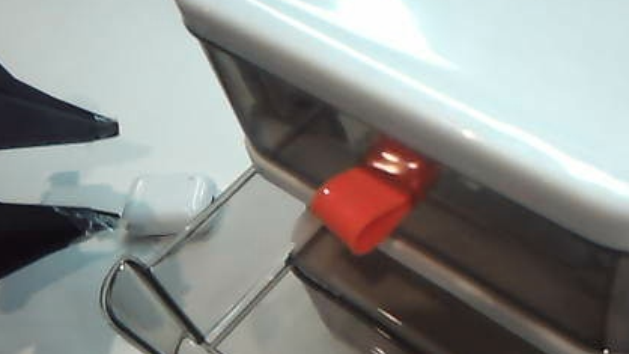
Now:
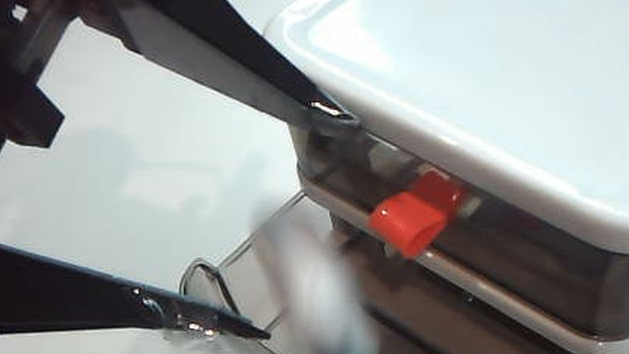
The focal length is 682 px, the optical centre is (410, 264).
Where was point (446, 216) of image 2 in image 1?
[408, 198]
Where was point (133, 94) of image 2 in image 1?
[127, 56]
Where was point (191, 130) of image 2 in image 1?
[187, 94]
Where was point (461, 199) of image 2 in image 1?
[427, 175]
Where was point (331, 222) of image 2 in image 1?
[297, 199]
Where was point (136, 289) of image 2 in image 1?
moved
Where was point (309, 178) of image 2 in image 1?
[258, 152]
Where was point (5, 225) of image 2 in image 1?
out of view
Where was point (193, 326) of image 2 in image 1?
moved
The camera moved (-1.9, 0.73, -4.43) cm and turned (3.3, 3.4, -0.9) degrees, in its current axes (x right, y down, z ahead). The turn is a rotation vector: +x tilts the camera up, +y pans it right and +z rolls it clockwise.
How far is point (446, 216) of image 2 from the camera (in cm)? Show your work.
Same point in image 1: (408, 198)
Lens distortion: small
With the camera's turn undone = (408, 198) rotated by (-3.3, -3.4, 0.9) degrees = (368, 237)
Parallax in x = 368 - 446 = -78 px
Pixels from centre = 368 - 410 = -42 px
Depth = (focal length × move right - pixels from centre × move ahead) / parallax = (682 × (-1.9) - (-42) × (-4.43)) / (-78) = (-1295.8 - 186.06) / (-78) = -1481.86 / (-78) = 19.0 cm
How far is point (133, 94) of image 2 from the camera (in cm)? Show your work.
Same point in image 1: (127, 56)
Lens distortion: small
With the camera's turn undone = (127, 56) rotated by (-3.3, -3.4, 0.9) degrees = (86, 89)
Parallax in x = 86 - 133 = -47 px
Pixels from centre = 86 - 410 = -324 px
Depth = (focal length × move right - pixels from centre × move ahead) / parallax = (682 × (-1.9) - (-324) × (-4.43)) / (-47) = (-1295.8 - 1435.32) / (-47) = -2731.12 / (-47) = 58.1 cm
